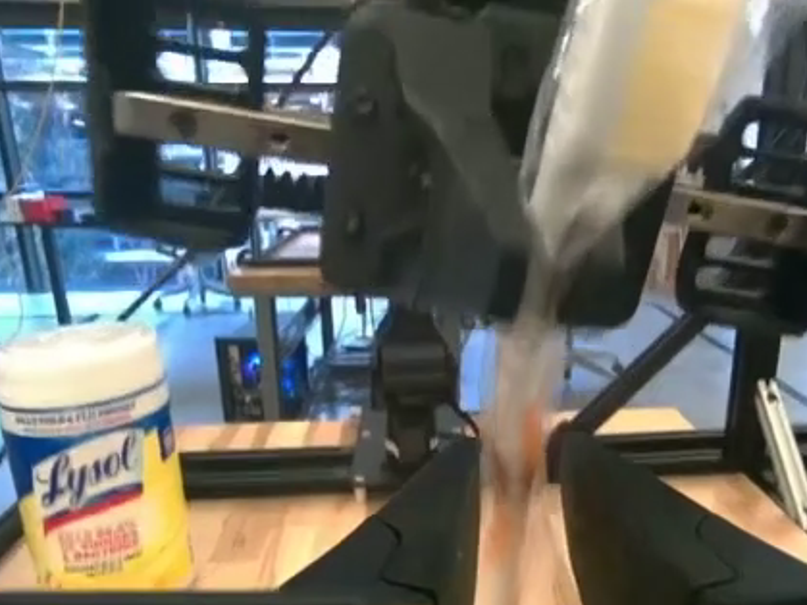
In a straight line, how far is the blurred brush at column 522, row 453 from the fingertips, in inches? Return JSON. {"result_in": 0.3}
